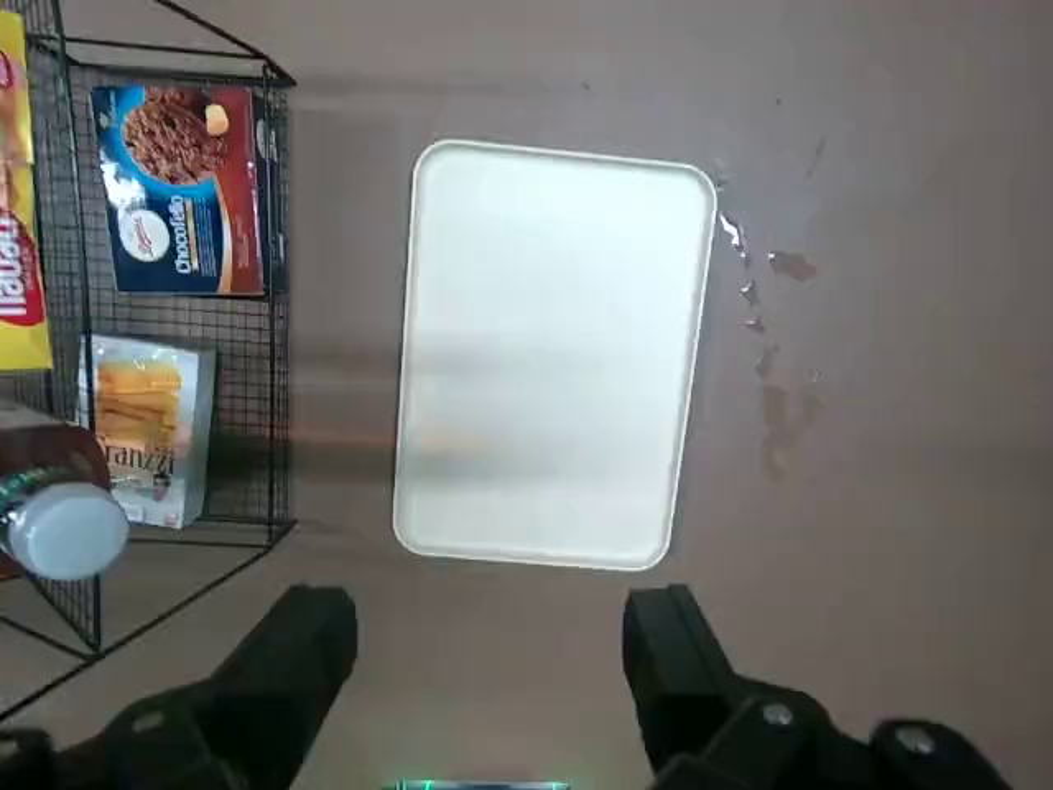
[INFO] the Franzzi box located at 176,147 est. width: 118 mm
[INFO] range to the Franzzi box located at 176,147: 486 mm
